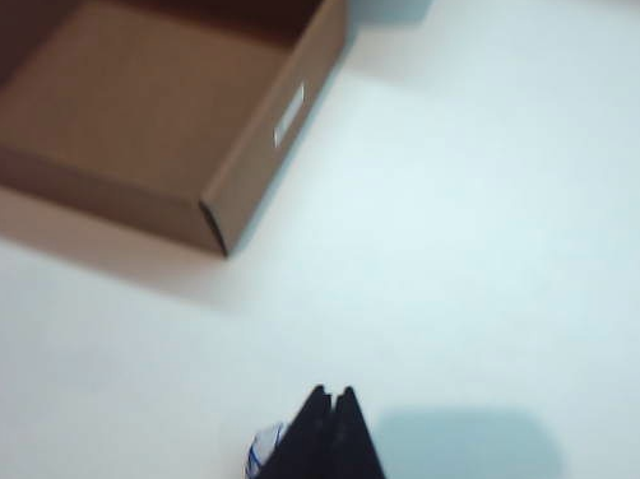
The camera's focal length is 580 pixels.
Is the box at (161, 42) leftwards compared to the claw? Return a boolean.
True
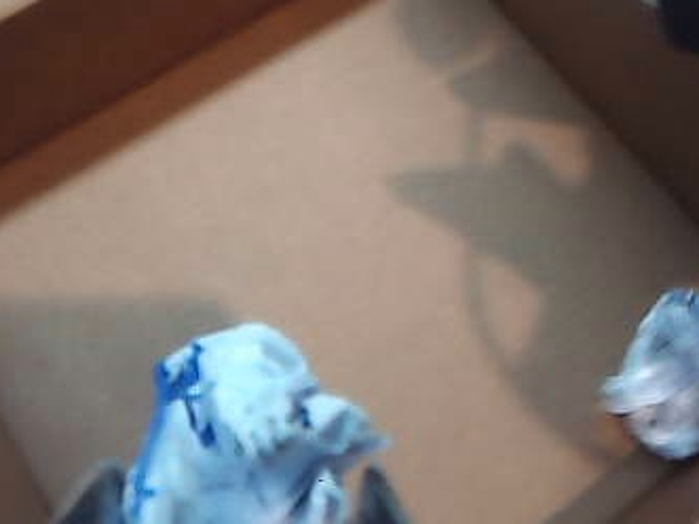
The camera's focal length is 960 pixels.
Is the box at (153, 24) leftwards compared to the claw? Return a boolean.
True
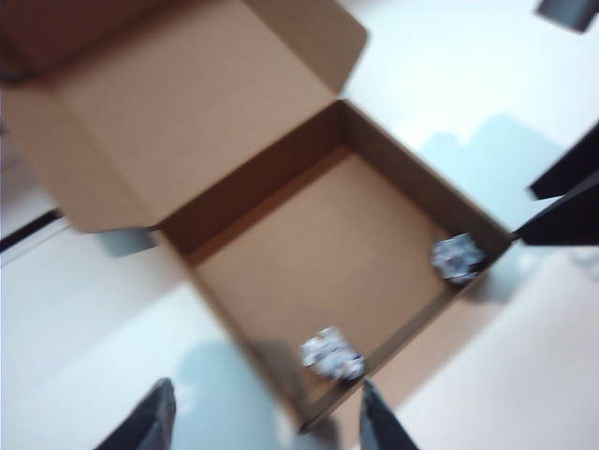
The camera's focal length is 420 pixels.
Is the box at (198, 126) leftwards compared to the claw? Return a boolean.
True
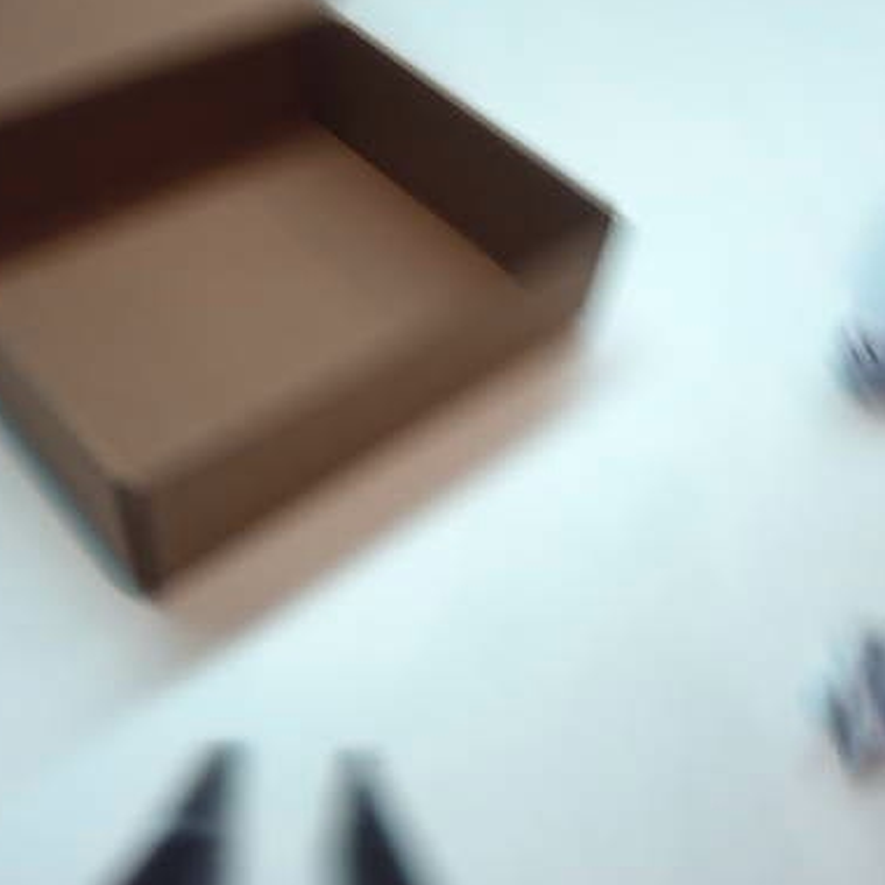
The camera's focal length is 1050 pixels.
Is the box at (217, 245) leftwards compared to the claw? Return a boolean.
True
